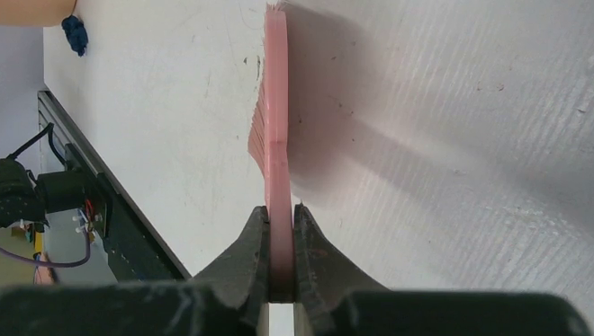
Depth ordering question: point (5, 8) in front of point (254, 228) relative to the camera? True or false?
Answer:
false
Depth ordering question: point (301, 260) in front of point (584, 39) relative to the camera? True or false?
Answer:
true
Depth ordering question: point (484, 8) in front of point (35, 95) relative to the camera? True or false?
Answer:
true
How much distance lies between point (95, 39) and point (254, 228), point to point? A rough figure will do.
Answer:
20 inches
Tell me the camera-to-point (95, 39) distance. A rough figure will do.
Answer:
20 inches
